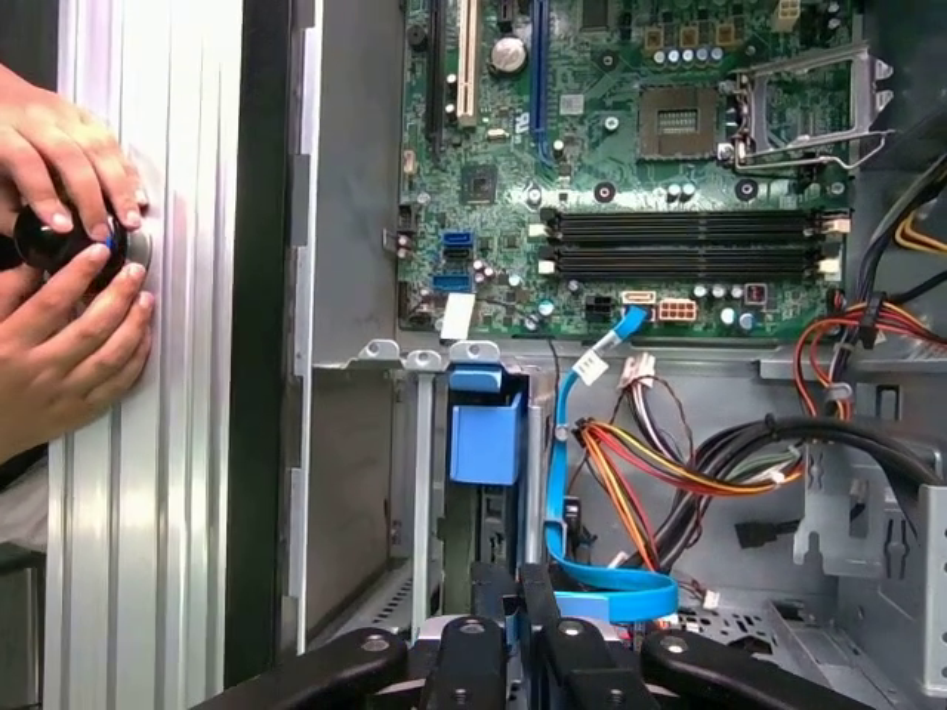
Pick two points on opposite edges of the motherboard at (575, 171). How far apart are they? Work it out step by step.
True size ≈ 24.4 cm
Edge pixels: (401, 171), (851, 171)
Size in pixels = 851 - 401 = 450 px
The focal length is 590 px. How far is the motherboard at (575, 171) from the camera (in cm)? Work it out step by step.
Distance from the camera = focal length · true size / size in pixels = 590 · 24.4 / 450 = 32.0 cm
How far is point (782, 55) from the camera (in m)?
0.309
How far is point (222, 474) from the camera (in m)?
0.397
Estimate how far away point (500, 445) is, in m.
0.197
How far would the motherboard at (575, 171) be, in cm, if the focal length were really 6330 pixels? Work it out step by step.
Distance from the camera = focal length · true size / size in pixels = 6330 · 24.4 / 450 = 343.2 cm
